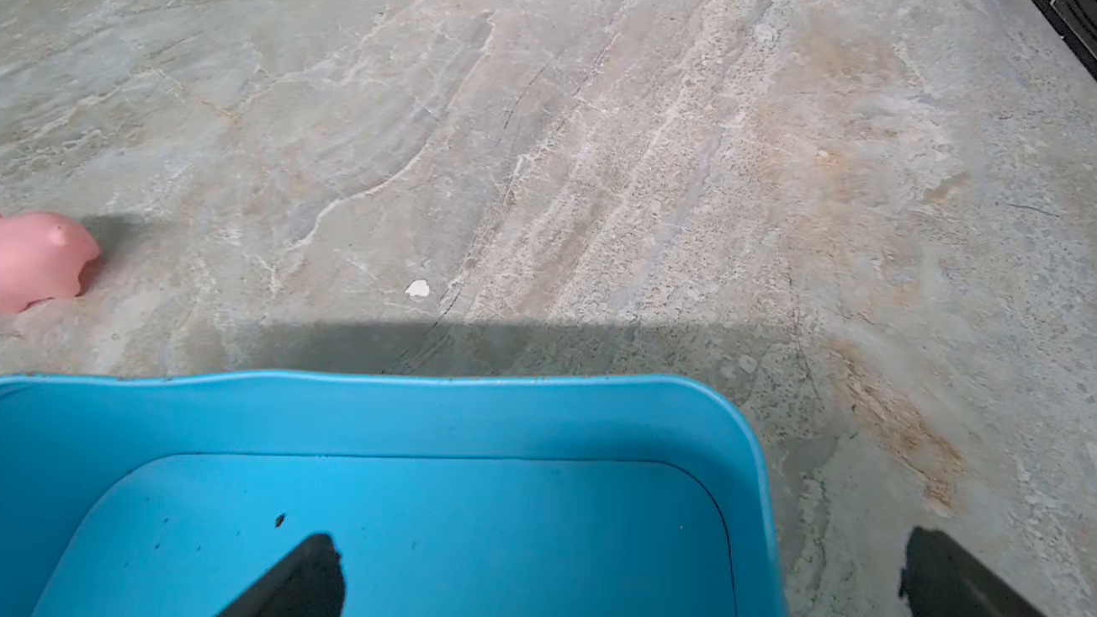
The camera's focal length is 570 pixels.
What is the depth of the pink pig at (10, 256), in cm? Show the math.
Physical size ~ 3.4 cm
Edge pixels: (0, 315), (18, 215)
Size in pixels = sqrt((18 - 0)**2 + (315 - 215)**2) = 102 px
Depth = focal length * physical size / size in pixels = 570 * 3.4 / 102 = 19.0 cm
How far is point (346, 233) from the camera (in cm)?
22.8
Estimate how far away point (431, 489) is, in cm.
16.5
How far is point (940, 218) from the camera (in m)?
0.23
